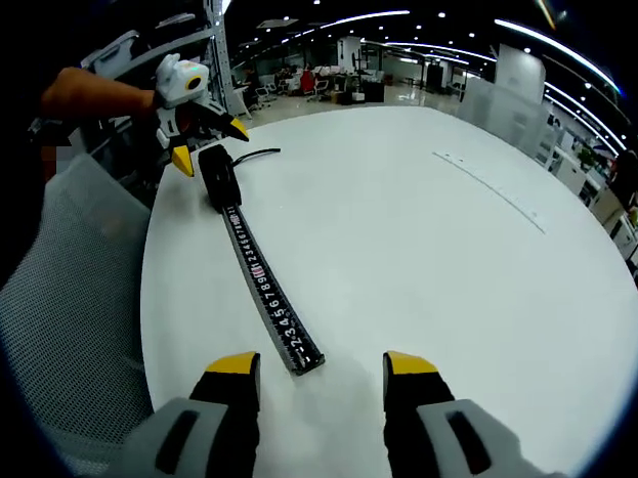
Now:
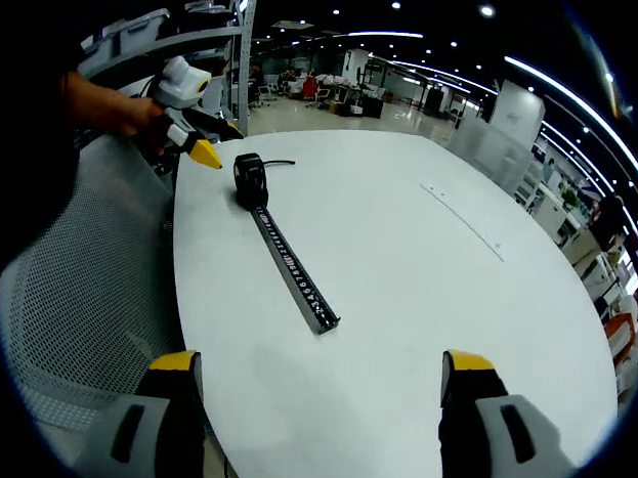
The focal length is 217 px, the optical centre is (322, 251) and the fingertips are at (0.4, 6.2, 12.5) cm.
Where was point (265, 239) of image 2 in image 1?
[234, 244]
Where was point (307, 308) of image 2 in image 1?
[278, 338]
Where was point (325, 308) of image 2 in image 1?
[303, 338]
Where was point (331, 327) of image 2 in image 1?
[313, 366]
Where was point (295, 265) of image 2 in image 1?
[266, 276]
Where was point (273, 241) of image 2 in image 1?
[241, 246]
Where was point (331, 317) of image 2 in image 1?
[313, 352]
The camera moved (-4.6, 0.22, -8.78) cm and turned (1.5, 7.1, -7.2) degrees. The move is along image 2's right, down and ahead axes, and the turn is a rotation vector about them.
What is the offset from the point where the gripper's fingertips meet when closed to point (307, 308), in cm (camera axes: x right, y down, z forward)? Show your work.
Same point in image 1: (278, 338)
Lens distortion: small
Corrected for the turn = (278, 338) rotated by (-1.5, -7.1, 7.2) degrees = (237, 340)
Disparity in x = 237 − 307 = -70 px
Pixels from centre = 237 − 322 = -85 px
Depth = (focal length × move right − pixels from centre × move ahead) ÷ disparity = (217 × (-4.6) − (-85) × (-8.78)) ÷ (-70) = (-998.2 − 746.3) ÷ (-70) = -1744.5 ÷ (-70) = 24.9 cm
Right of the camera ≈ -1.8 cm
Down from the camera ≈ 6.7 cm
Offset = (right, down, depth) − fingertips = (-1.8, 6.7, 24.9) − (0.4, 6.2, 12.5) = (-2.2, 0.5, 12.4) cm
Would the fingertips close on that exact spot? no
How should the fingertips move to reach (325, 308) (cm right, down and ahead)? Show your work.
Same point in image 1: (303, 338)
Lens distortion: small
Corrected for the turn = (303, 338) rotated by (-1.5, -7.1, 7.2) degrees = (264, 342)
Disparity in x = 264 − 325 = -61 px
Pixels from centre = 264 − 322 = -58 px
Depth = (focal length × move right − pixels from centre × move ahead) ÷ disparity = (217 × (-4.6) − (-58) × (-8.78)) ÷ (-61) = (-998.2 − 509.24) ÷ (-61) = -1507.44 ÷ (-61) = 24.7 cm
Right of the camera = (x − centre x) × depth ÷ focal length = (325 − 322) × 24.7 ÷ 217 = 0.3 cm
Down from the camera = (y − centre y) × depth ÷ focal length = (308 − 251) × 24.7 ÷ 217 = 6.5 cm
Offset = (right, down, depth) − fingertips = (0.3, 6.5, 24.7) − (0.4, 6.2, 12.5) = (-0.1, 0.3, 12.2) cm
Would the fingertips close on that exact spot? no
